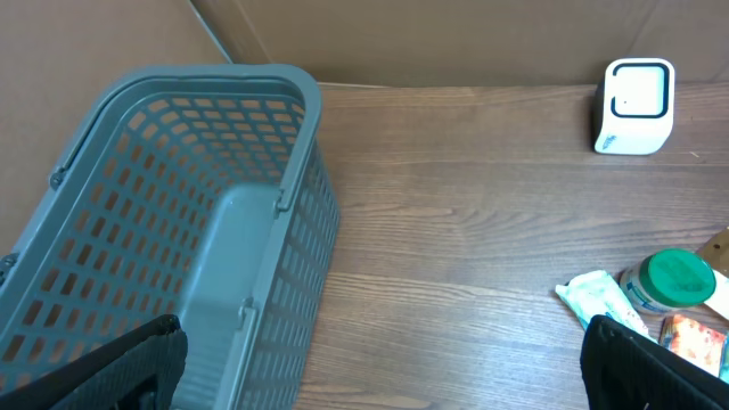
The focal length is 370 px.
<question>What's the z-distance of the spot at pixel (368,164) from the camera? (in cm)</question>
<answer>67.1</answer>
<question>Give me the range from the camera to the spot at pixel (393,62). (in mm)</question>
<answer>711</answer>
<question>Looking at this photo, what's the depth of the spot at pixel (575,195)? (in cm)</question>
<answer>57.0</answer>
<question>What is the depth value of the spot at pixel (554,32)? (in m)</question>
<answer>0.580</answer>
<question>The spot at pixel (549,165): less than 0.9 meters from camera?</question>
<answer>yes</answer>
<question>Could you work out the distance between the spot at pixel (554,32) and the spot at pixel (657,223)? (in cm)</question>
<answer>32.9</answer>
